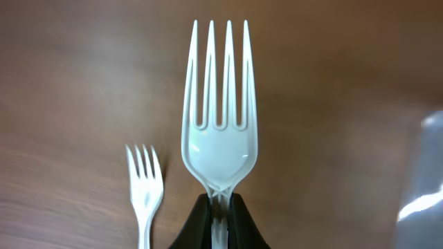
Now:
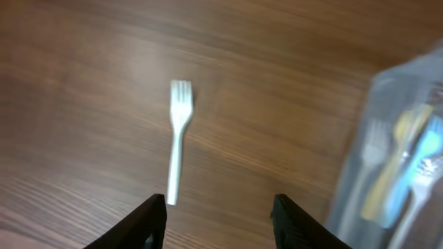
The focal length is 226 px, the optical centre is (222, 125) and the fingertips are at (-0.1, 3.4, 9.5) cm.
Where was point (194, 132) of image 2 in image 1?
[167, 218]
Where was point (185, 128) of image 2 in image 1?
[154, 215]
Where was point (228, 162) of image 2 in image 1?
out of view
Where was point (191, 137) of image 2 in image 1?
[162, 225]
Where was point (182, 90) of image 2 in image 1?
[142, 162]
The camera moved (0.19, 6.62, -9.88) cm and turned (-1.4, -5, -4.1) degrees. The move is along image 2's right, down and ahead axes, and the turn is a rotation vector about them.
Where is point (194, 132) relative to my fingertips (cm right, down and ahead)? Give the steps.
Match in image 1: (167, 218)
Lens distortion: small
Without the rotation = (167, 218) rotated by (1.4, 5, 4.1) degrees = (182, 207)
Parallax in y = 207 - 132 = 75 px
Pixels from centre = 207 - 125 = 82 px
Depth = (focal length * move down - pixels from centre * move ahead) / parallax = (226 * 6.62 - 82 * (-9.88)) / 75 = (1496.12 - (-810.16)) / 75 = 2306.28 / 75 = 30.8 cm
Right of the camera = (x - centre x) * depth / focal length = (194 - 222) * 30.8 / 226 = -3.8 cm
Down from the camera = (y - centre y) * depth / focal length = (132 - 125) * 30.8 / 226 = 1.0 cm
Offset = (right, down, depth) - fingertips = (-3.8, 1.0, 30.8) - (-0.1, 3.4, 9.5) = (-3.7, -2.4, 21.3) cm
If I closed now, would that point be between the fingertips? no
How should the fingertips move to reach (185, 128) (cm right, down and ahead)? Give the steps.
Match in image 1: (154, 215)
Lens distortion: small
Without the rotation = (154, 215) rotated by (1.4, 5, 4.1) degrees = (170, 202)
Parallax in y = 202 - 128 = 74 px
Pixels from centre = 202 - 125 = 77 px
Depth = (focal length * move down - pixels from centre * move ahead) / parallax = (226 * 6.62 - 77 * (-9.88)) / 74 = (1496.12 - (-760.76)) / 74 = 2256.88 / 74 = 30.5 cm
Right of the camera = (x - centre x) * depth / focal length = (185 - 222) * 30.5 / 226 = -5.0 cm
Down from the camera = (y - centre y) * depth / focal length = (128 - 125) * 30.5 / 226 = 0.4 cm
Offset = (right, down, depth) - fingertips = (-5.0, 0.4, 30.5) - (-0.1, 3.4, 9.5) = (-4.9, -3.0, 21.0) cm
If I closed now, would that point be between the fingertips? no
